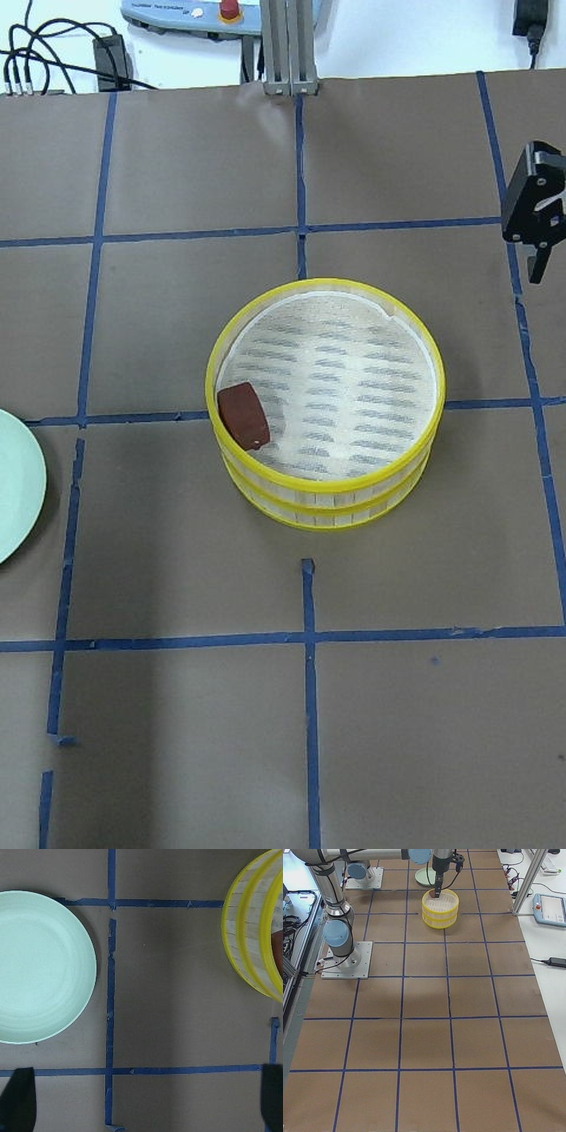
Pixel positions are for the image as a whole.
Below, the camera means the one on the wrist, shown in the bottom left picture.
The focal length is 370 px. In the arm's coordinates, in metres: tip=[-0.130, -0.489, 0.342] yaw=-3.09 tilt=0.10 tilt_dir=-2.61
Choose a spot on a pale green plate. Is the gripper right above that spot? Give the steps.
Pale green plate: pixel (17, 968)
Spot straight below the gripper: (104, 968)
Error right in the image ≈ -0.119 m
Error up in the image ≈ 0.005 m
Image right, in the arm's axes = (cos(yaw), sin(yaw)) = (cos(-3.09), sin(-3.09)) = (-0.999, -0.052)
Image up, in the arm's axes = (-sin(yaw), cos(yaw)) = (0.052, -0.999)
Move = error right × image right + error up × image up = -0.119 × (-0.999, -0.052) + 0.005 × (0.052, -0.999) = (0.119, 0.001) m
Target = tip + move = (-0.130, -0.489) + (0.119, 0.001) = (-0.011, -0.488) m
Length of the move = √(0.119² + 0.001²) = 0.119 m
Lined up (within 0.02 m)? 0.119 ≥ 0.02, so no
